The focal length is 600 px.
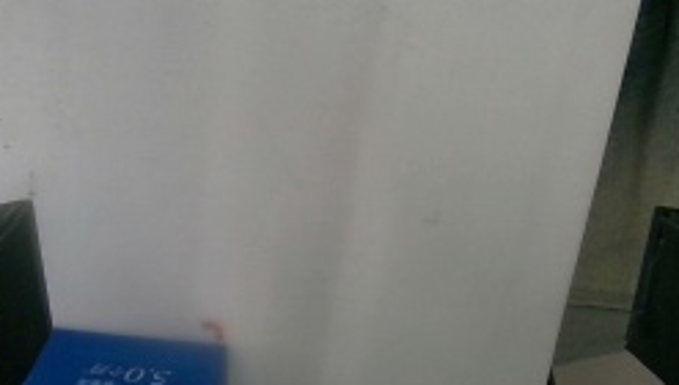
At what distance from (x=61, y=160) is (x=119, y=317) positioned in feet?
0.233

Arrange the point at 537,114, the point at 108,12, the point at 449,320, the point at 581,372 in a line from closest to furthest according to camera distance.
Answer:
the point at 108,12
the point at 537,114
the point at 449,320
the point at 581,372

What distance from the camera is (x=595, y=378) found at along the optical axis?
1070 millimetres

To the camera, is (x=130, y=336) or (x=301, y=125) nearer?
(x=301, y=125)

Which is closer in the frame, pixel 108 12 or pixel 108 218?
pixel 108 12

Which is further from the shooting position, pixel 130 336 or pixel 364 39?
pixel 130 336

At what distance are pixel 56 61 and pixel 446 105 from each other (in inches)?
5.77

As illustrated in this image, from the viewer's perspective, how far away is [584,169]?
0.238 metres

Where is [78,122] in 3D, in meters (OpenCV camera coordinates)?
(-0.101, -0.027, 0.221)

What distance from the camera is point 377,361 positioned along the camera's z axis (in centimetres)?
25.9

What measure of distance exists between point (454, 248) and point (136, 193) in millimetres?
129

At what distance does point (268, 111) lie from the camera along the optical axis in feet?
0.736

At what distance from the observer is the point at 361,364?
0.259m

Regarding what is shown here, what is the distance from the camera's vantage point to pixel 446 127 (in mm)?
230

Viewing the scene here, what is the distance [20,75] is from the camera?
0.214 meters

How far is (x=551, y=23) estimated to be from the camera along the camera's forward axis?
221 mm

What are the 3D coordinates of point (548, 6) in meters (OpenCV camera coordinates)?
(0.073, -0.065, 0.219)

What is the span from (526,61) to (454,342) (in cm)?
11.7

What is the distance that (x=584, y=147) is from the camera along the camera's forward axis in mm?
235

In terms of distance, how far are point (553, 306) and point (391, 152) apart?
9.5 cm

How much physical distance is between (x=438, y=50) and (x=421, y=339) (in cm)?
11.9

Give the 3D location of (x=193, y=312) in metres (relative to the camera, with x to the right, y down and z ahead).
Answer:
(-0.062, 0.051, 0.247)

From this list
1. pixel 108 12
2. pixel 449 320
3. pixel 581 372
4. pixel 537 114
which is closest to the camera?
pixel 108 12
